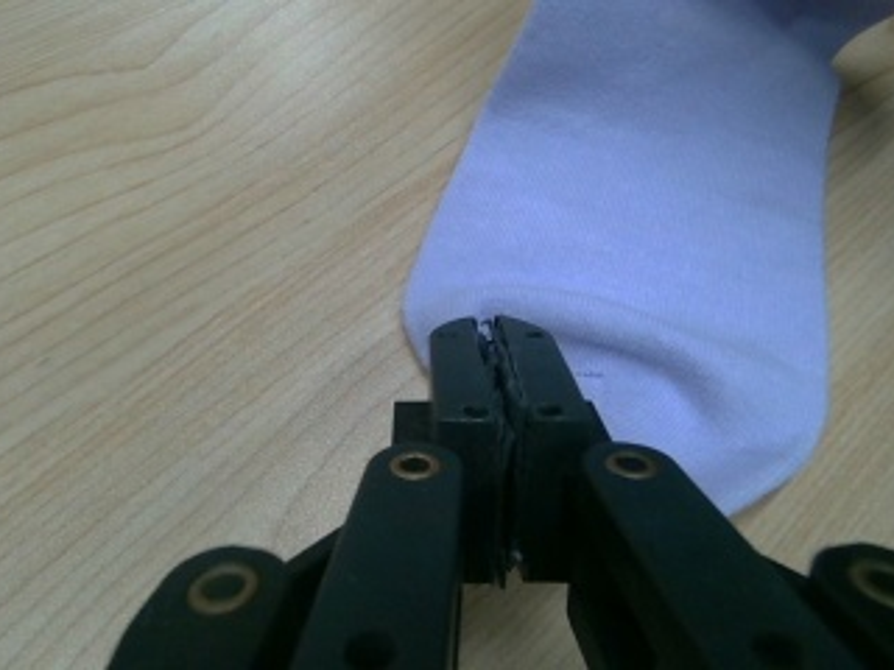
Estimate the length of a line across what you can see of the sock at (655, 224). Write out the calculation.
Real size ≈ 8.3 cm
Endpoints: (451, 182), (823, 259)
Apparent size = √((823 − 451)² + (259 − 182)²) = 380 px
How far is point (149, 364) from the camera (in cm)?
11.5
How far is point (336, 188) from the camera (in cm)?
13.6
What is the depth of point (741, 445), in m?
0.110
